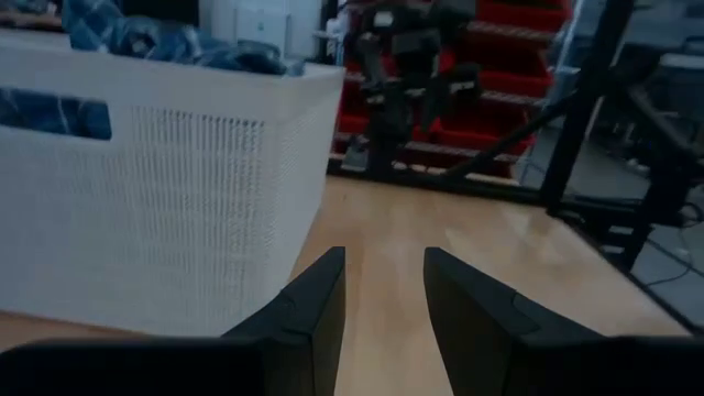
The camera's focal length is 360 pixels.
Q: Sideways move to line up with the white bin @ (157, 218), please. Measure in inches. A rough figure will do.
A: left: 5 in
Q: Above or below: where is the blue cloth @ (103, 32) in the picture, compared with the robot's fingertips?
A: above
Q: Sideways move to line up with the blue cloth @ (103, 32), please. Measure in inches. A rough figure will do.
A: left: 8 in
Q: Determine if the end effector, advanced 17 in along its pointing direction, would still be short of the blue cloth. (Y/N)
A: N
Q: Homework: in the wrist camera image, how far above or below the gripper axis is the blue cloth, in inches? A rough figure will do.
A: up: 3 in
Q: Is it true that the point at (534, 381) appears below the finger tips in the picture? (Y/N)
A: Y
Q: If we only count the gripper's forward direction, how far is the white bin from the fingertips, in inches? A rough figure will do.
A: 4 in
